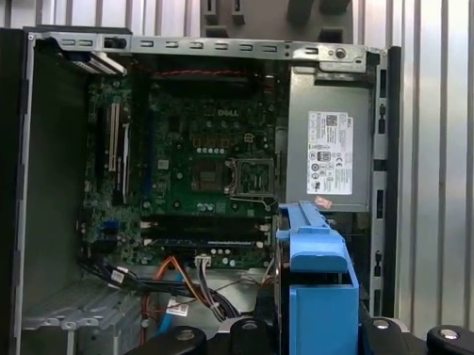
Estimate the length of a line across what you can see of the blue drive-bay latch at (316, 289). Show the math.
Actual span ≈ 2.1 cm
Endpoints: (289, 292), (358, 286)
Apparent span = sqrt((358 - 289)^2 + (292 - 286)^2) = 69 px
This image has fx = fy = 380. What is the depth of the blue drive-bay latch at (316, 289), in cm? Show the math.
Distance = focal length * actual span / apparent span = 380 * 2.1 / 69 = 11.6 cm
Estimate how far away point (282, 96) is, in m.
0.494
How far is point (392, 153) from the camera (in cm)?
34.3
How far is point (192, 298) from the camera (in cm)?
43.6
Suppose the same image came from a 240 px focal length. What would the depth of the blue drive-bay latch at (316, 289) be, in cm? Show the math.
Distance = focal length * actual span / apparent span = 240 * 2.1 / 69 = 7.3 cm
